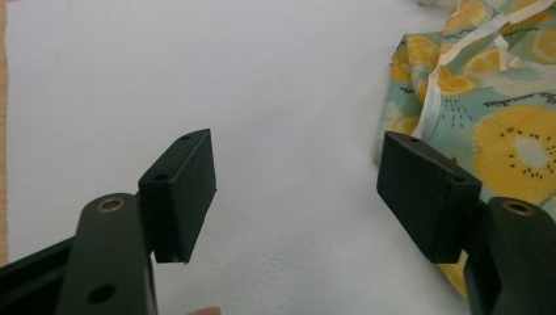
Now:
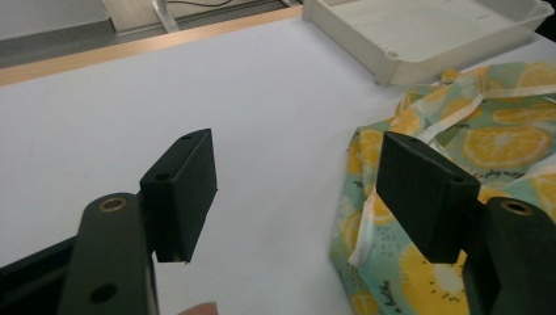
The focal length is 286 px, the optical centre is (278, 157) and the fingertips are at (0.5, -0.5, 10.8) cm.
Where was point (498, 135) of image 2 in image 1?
out of view
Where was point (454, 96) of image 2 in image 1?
out of view
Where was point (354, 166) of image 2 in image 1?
[400, 74]
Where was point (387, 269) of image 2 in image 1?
[457, 143]
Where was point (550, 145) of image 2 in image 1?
out of view
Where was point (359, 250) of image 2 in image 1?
[423, 124]
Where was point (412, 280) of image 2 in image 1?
[487, 152]
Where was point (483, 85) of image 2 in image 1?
out of view
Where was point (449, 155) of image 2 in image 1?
[512, 59]
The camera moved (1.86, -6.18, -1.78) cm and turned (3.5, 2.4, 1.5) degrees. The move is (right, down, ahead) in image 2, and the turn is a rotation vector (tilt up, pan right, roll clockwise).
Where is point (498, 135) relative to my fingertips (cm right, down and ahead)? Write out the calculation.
In image 1: out of view, so can't triangulate
Estimated depth ≈ 22.6 cm
Right of the camera ≈ 17.7 cm
Down from the camera ≈ -1.8 cm
Offset = (right, down, depth) - fingertips = (17.7, -1.8, 22.6) - (0.5, -0.5, 10.8) = (17.2, -1.3, 11.8) cm
Is that point where the fingertips would close? no
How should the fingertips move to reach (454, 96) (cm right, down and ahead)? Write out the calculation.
In image 1: out of view, so can't triangulate
Estimated depth ≈ 23.5 cm
Right of the camera ≈ 14.6 cm
Down from the camera ≈ -5.1 cm
Offset = (right, down, depth) - fingertips = (14.6, -5.1, 23.5) - (0.5, -0.5, 10.8) = (14.1, -4.6, 12.7) cm
Is that point where the fingertips would close? no
